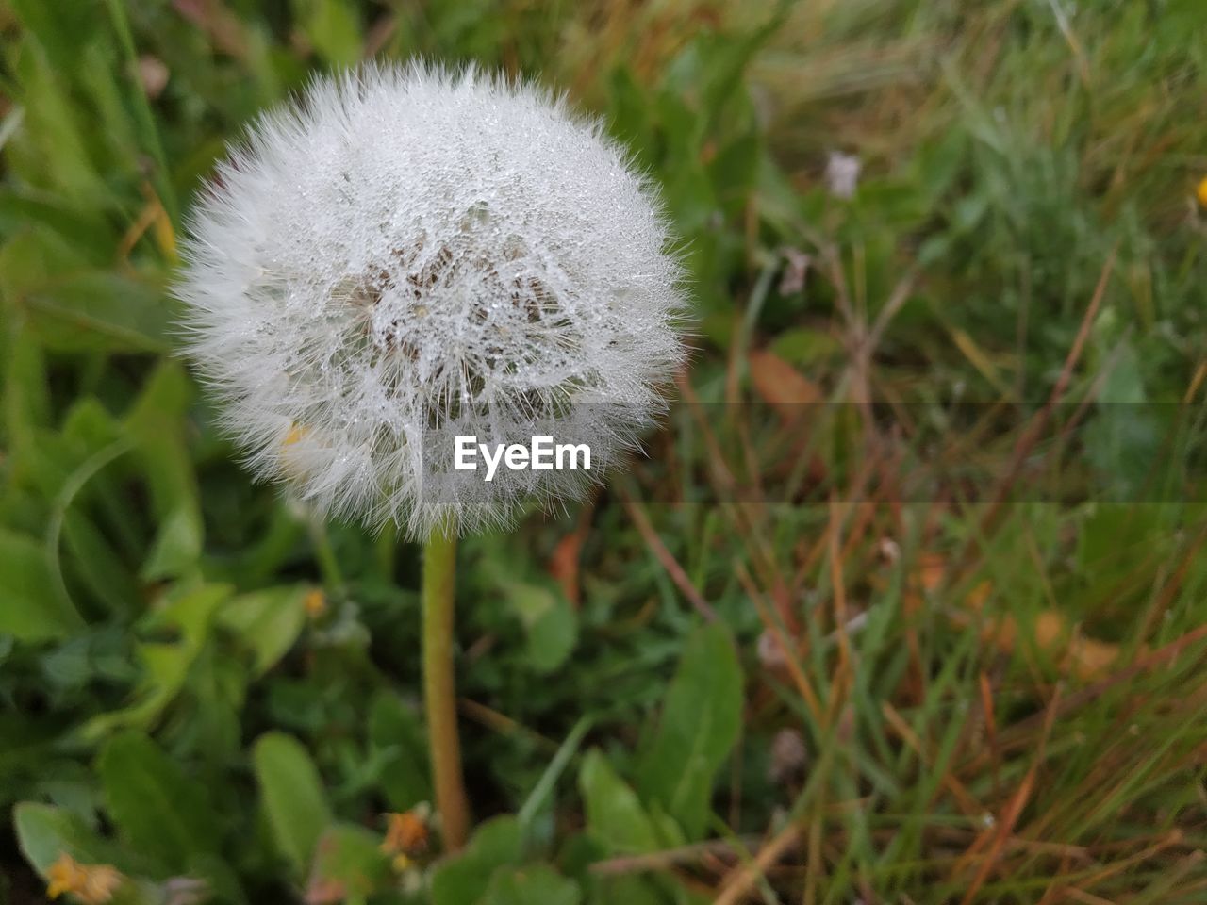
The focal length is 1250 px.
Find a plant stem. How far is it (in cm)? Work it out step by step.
Position in the image: (442, 686)
Edge pixels: (435, 528), (452, 848)
Span in pixels = sqrt((452 - 435)^2 + (848 - 528)^2) = 320 px
Real span ≈ 3.7 cm
Distance = focal length * real span / span in pixels = 1250 * 3.7 / 320 = 14.5 cm
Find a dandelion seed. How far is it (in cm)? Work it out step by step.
Position in the image: (430, 296)
Edge pixels: (176, 292), (680, 292)
Span in pixels = 680 - 176 = 504 px
Real span ≈ 4.9 cm
Distance = focal length * real span / span in pixels = 1250 * 4.9 / 504 = 12.2 cm
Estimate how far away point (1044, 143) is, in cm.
21.3
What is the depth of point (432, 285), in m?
0.117
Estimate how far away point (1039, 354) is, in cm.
20.8
